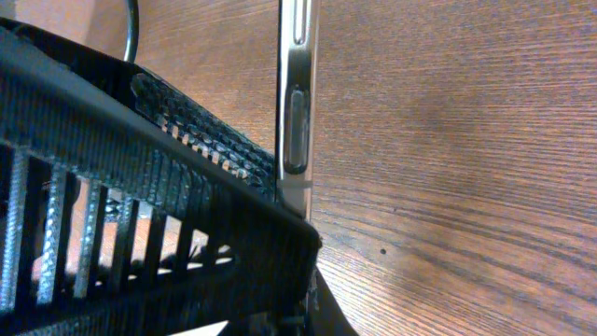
Q1. Can you estimate how far the point at <565, 33> is from the point at <427, 276>? [millimetres] Tell me briefly.
A1. Best guess: 122mm.

Q2. Does the gap between the lens and the point at <477, 227> exceed 300mm? Reply YES or NO.
A2. NO

Q3. Camera-to-point at <524, 246> range? [millimetres] Tell me briefly.
A3. Maybe 123mm.

